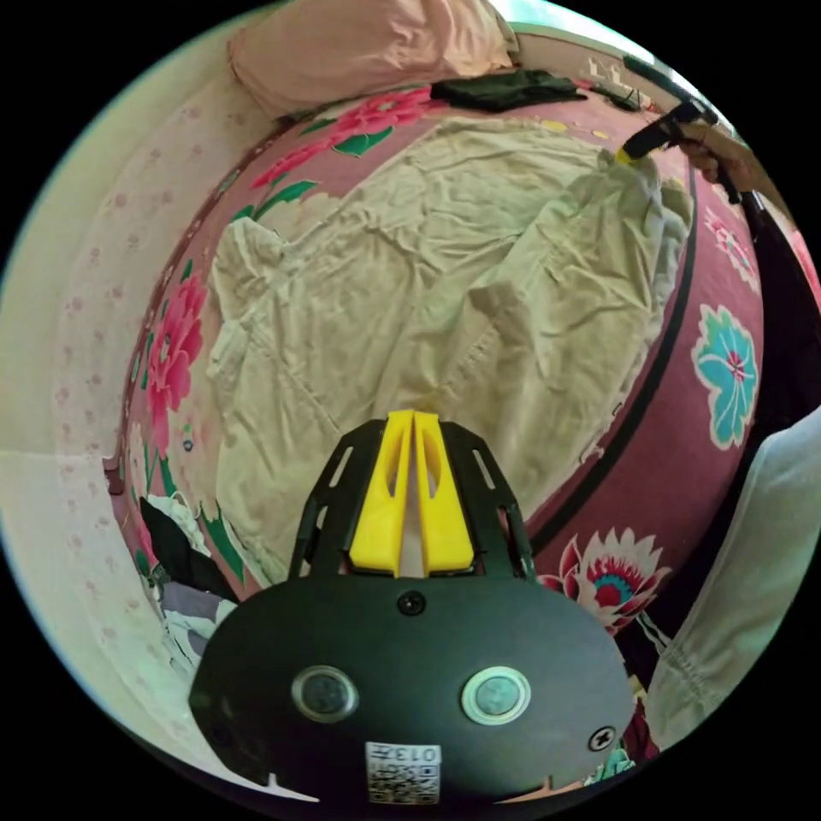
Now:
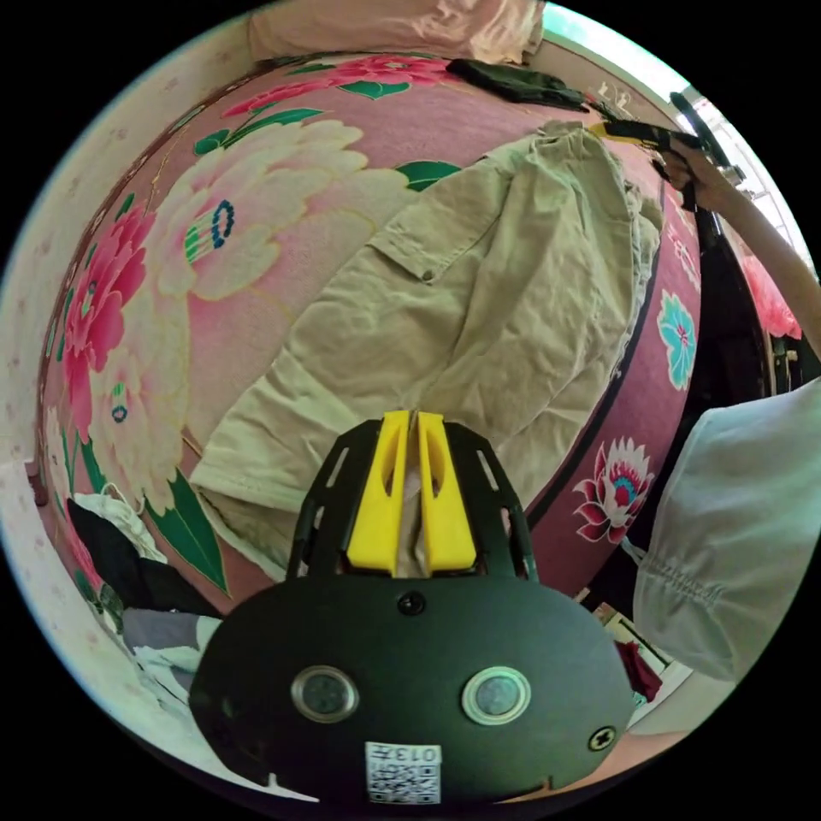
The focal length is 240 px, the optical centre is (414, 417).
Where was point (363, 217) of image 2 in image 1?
[326, 305]
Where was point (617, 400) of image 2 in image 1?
[606, 482]
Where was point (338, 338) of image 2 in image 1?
[304, 419]
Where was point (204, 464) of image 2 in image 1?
[226, 498]
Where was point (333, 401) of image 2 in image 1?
[299, 469]
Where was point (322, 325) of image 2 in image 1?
[295, 408]
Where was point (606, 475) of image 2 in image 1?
[580, 572]
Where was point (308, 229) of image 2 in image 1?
[290, 322]
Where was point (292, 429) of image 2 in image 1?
[276, 484]
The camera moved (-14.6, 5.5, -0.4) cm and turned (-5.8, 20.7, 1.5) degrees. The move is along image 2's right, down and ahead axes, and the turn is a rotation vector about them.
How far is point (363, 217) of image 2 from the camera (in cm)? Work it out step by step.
Match in image 1: (326, 305)
Lens distortion: too large to triangulate
Depth ≈ 20.4 cm
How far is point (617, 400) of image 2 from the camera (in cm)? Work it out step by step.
Match in image 1: (606, 482)
Lens distortion: too large to triangulate
Depth ≈ 23.0 cm
